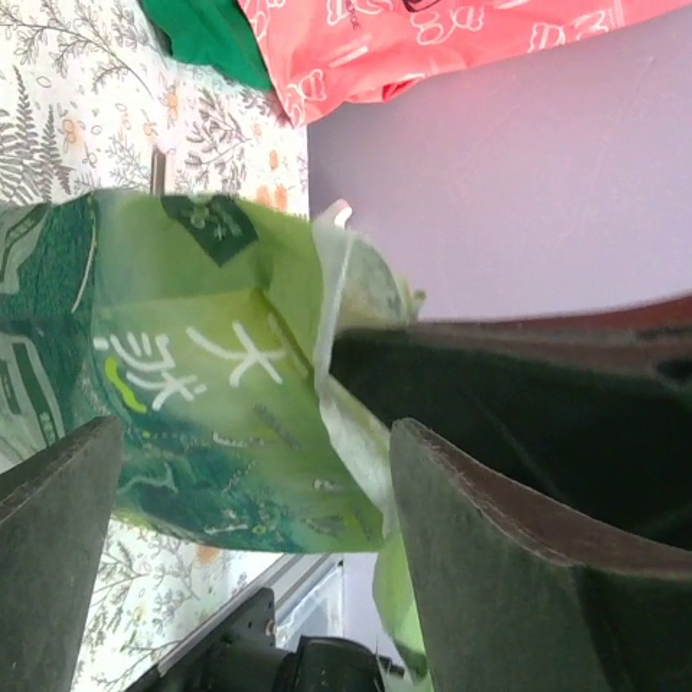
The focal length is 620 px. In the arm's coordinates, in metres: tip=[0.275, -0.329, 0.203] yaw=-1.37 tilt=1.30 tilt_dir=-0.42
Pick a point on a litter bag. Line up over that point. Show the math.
Litter bag: at (133, 306)
Going straight down, the gripper lands at: (148, 425)
Offset right in the picture ≈ -0.008 m
Offset up in the picture ≈ 0.030 m
Picture right, in the arm's axes = (cos(yaw), sin(yaw)) = (cos(-1.37), sin(-1.37)) = (0.199, -0.980)
Picture up, in the arm's axes = (-sin(yaw), cos(yaw)) = (0.980, 0.199)
Move = offset right × picture right + offset up × picture up = -0.008 × (0.199, -0.980) + 0.030 × (0.980, 0.199) = (0.028, 0.014) m
Goal = tip + move = (0.275, -0.329) + (0.028, 0.014) = (0.303, -0.315) m
Distance to move = √(0.028² + 0.014²) = 0.031 m
Lined up to begin with (within 0.02 m)? 0.031 ≥ 0.02, so no
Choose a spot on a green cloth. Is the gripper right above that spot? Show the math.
Green cloth: at (209, 49)
Going straight down, the gripper lands at: (148, 425)
Offset right in the picture ≈ 0.262 m
Offset up in the picture ≈ 0.258 m
Picture right, in the arm's axes = (cos(yaw), sin(yaw)) = (cos(-1.37), sin(-1.37)) = (0.199, -0.980)
Picture up, in the arm's axes = (-sin(yaw), cos(yaw)) = (0.980, 0.199)
Move = offset right × picture right + offset up × picture up = 0.262 × (0.199, -0.980) + 0.258 × (0.980, 0.199) = (0.305, -0.205) m
Goal = tip + move = (0.275, -0.329) + (0.305, -0.205) = (0.580, -0.534) m
Distance to move = √(0.305² + (-0.205)²) = 0.367 m
Lined up (within 0.02 m)? 0.367 ≥ 0.02, so no
